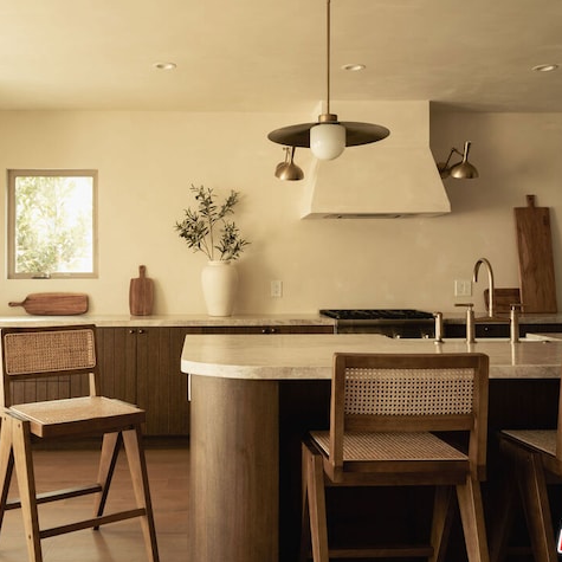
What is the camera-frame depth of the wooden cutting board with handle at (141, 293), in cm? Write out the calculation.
Opposite edges: (141, 264), (141, 317)
Physical size across the line of sight ≈ 39.7 cm
Size in the image = 317 - 264 = 53 px
Focal length ≈ 690 px
Distance from the camera = focal length · physical size / size in the image = 690 · 39.7 / 53 = 516.8 cm
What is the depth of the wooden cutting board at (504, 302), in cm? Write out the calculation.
Opposite edges: (483, 300), (520, 300)
Physical size across the line of sight ≈ 28.8 cm
Size in the image = 520 - 483 = 37 px
Distance from the camera = focal length · physical size / size in the image = 690 · 28.8 / 37 = 537.1 cm
